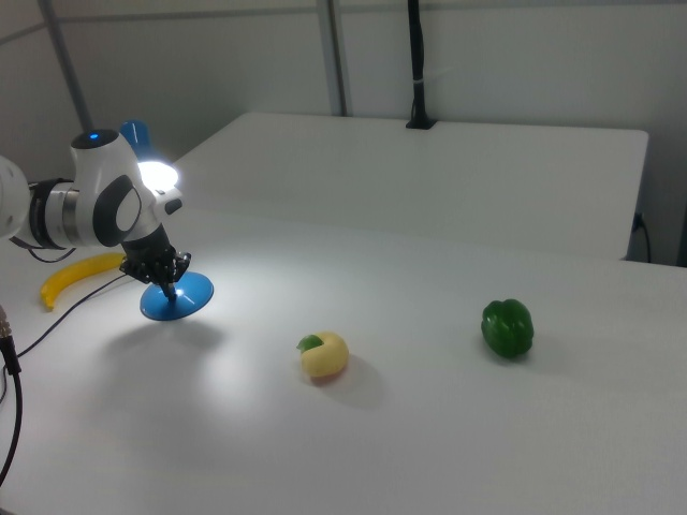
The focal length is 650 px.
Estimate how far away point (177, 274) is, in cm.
116.8
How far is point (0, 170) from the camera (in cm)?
70.4
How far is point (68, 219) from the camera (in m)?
0.919
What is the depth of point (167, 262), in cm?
114.7
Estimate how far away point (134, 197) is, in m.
0.979
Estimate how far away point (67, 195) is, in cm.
92.7
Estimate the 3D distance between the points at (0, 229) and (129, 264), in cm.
45.2
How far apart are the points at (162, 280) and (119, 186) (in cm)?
27.1
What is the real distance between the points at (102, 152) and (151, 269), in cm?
27.6
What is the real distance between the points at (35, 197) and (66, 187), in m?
0.044
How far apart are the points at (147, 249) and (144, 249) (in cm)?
0.5
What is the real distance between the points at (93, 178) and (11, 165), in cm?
20.4
